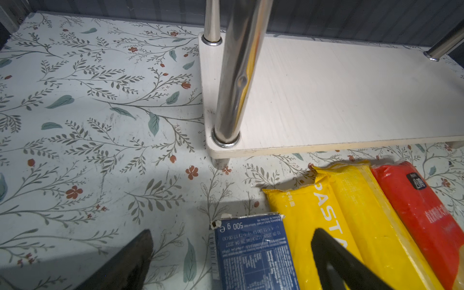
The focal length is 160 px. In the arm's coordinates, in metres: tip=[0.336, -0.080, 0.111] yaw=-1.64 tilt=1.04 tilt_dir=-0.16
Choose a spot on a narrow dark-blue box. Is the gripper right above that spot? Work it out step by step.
Narrow dark-blue box: at (252, 262)
Spot straight below the gripper: (221, 243)
Offset right in the picture ≈ 0.028 m
Offset up in the picture ≈ -0.014 m
Picture right, in the arm's axes = (cos(yaw), sin(yaw)) = (cos(-1.64), sin(-1.64)) = (-0.069, -0.998)
Picture up, in the arm's axes = (-sin(yaw), cos(yaw)) = (0.998, -0.069)
Move = offset right × picture right + offset up × picture up = 0.028 × (-0.069, -0.998) + (-0.014) × (0.998, -0.069) = (-0.016, -0.027) m
New position = tip + move = (0.336, -0.080) + (-0.016, -0.027) = (0.320, -0.107) m
Distance to move = √((-0.016)² + (-0.027)²) = 0.031 m
Lined up (within 0.02 m)? 0.031 ≥ 0.02, so no
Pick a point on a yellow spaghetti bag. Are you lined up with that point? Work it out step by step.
Yellow spaghetti bag: at (392, 256)
Spot straight below the gripper: (221, 243)
Offset right in the picture ≈ 0.182 m
Offset up in the picture ≈ -0.011 m
Picture right, in the arm's axes = (cos(yaw), sin(yaw)) = (cos(-1.64), sin(-1.64)) = (-0.069, -0.998)
Picture up, in the arm's axes = (-sin(yaw), cos(yaw)) = (0.998, -0.069)
Move = offset right × picture right + offset up × picture up = 0.182 × (-0.069, -0.998) + (-0.011) × (0.998, -0.069) = (-0.024, -0.181) m
New position = tip + move = (0.336, -0.080) + (-0.024, -0.181) = (0.312, -0.261) m
Distance to move = √((-0.024)² + (-0.181)²) = 0.183 m
Lined up (within 0.02 m)? 0.183 ≥ 0.02, so no
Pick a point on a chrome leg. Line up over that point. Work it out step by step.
Chrome leg: at (247, 26)
Spot straight below the gripper: (221, 243)
Offset right in the picture ≈ -0.002 m
Offset up in the picture ≈ 0.078 m
Picture right, in the arm's axes = (cos(yaw), sin(yaw)) = (cos(-1.64), sin(-1.64)) = (-0.069, -0.998)
Picture up, in the arm's axes = (-sin(yaw), cos(yaw)) = (0.998, -0.069)
Move = offset right × picture right + offset up × picture up = -0.002 × (-0.069, -0.998) + 0.078 × (0.998, -0.069) = (0.078, -0.003) m
New position = tip + move = (0.336, -0.080) + (0.078, -0.003) = (0.414, -0.083) m
Distance to move = √(0.078² + (-0.003)²) = 0.078 m
Lined up before the move (within 0.02 m)? 0.078 ≥ 0.02, so no
